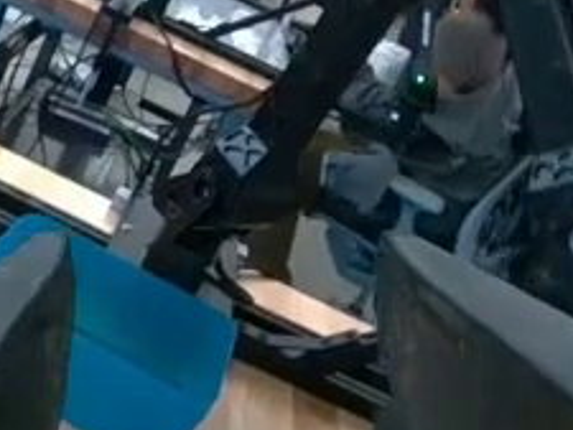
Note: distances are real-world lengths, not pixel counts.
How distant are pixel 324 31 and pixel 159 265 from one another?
24.6 cm

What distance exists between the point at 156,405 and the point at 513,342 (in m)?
0.482

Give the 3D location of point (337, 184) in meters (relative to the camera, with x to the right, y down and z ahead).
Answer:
(0.040, -0.027, 0.704)

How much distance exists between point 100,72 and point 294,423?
2.121m

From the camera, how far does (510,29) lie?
546 mm

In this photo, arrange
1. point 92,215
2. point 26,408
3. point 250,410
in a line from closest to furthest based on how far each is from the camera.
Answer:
point 26,408 < point 250,410 < point 92,215

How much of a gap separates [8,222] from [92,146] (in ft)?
6.573

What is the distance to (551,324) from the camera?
8.4 cm

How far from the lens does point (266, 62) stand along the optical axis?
184.1cm

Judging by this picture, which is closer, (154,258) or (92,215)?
(154,258)

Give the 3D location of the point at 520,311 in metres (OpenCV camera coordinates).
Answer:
(0.022, 0.009, 0.086)

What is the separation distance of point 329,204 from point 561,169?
22.8 cm

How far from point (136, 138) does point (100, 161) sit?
15.2cm

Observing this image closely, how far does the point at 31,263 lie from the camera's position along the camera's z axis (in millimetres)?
90

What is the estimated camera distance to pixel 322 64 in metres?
0.631

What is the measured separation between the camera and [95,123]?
2.615 metres

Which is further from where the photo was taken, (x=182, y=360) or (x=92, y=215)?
(x=92, y=215)

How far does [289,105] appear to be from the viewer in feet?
2.120

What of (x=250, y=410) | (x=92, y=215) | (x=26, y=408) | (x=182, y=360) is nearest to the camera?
(x=26, y=408)

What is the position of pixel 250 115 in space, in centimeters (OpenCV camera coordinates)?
(-3.2, -8.5, 70.0)

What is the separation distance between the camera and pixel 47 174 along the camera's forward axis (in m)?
0.840

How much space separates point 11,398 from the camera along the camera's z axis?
0.073 meters
